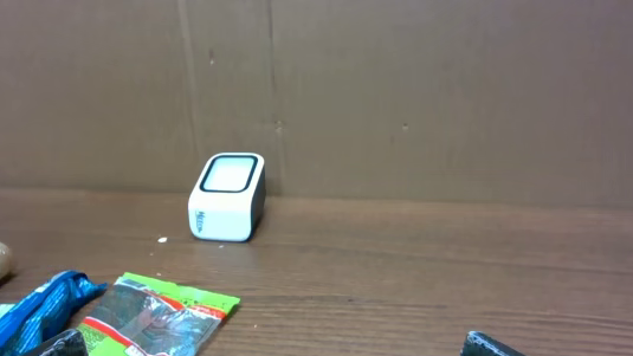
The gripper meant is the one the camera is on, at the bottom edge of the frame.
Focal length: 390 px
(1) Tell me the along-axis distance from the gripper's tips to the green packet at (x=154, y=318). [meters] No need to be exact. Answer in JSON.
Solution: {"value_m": 0.22}
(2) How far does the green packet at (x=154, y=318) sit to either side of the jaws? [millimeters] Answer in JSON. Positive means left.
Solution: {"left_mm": 113}
